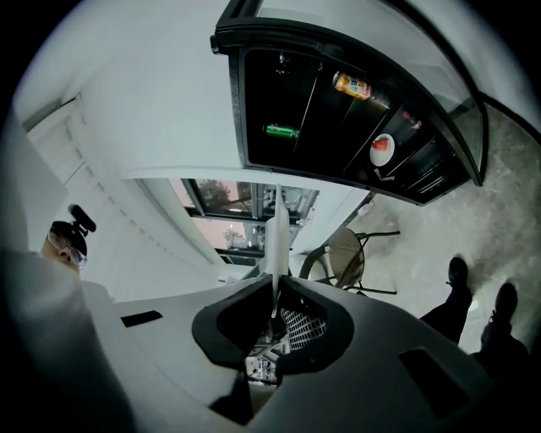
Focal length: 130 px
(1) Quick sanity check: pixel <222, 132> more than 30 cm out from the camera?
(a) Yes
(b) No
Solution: a
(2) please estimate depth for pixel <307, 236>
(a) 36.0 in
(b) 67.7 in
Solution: b
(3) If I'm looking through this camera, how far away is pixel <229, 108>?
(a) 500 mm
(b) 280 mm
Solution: a
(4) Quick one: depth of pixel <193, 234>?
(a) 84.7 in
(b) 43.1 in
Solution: a
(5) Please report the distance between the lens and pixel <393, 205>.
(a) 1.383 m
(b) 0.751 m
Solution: b
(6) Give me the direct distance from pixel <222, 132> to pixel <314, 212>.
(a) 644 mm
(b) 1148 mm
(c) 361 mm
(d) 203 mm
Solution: b
